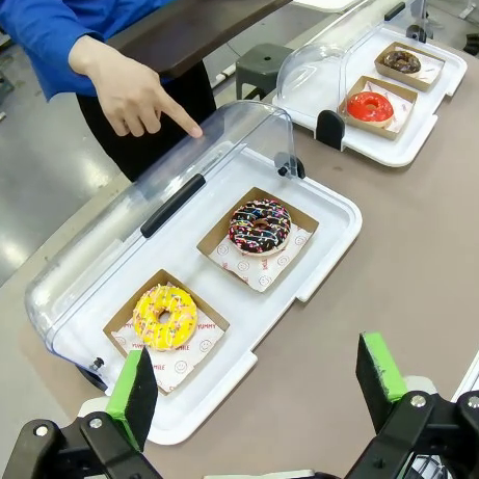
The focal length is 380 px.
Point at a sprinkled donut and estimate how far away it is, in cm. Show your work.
Location: (260, 224)
Edges: (230, 221), (289, 231)
Size in the image = sqrt((289 - 230)^2 + (231 - 221)^2) = 60 px
Real size: about 9.0 cm
Depth = focal length * real size / size in the image = 380 * 9.0 / 60 = 57.0 cm
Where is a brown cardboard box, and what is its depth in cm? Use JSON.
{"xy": [403, 78], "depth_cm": 72.3}
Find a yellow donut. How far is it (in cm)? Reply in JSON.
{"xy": [165, 336], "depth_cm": 49.5}
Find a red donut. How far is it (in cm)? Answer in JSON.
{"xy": [369, 107], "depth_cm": 66.7}
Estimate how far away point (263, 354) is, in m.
0.499
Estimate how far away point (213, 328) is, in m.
0.520
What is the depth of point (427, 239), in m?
0.551
